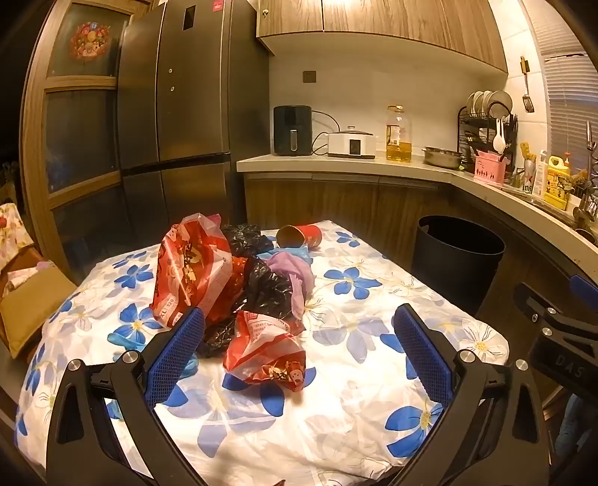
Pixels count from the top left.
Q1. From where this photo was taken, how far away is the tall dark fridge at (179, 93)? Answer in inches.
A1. 29.7 inches

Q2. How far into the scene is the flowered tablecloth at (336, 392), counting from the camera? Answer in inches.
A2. 8.3 inches

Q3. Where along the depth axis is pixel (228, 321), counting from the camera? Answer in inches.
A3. 10.6 inches

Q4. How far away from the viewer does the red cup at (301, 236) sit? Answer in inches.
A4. 18.5 inches

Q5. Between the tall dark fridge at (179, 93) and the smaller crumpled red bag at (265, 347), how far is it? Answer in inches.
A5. 41.7 inches

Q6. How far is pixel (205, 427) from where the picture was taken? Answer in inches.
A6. 6.1 inches

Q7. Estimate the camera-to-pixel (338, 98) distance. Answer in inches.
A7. 49.7 inches

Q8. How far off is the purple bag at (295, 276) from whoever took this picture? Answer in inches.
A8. 12.7 inches

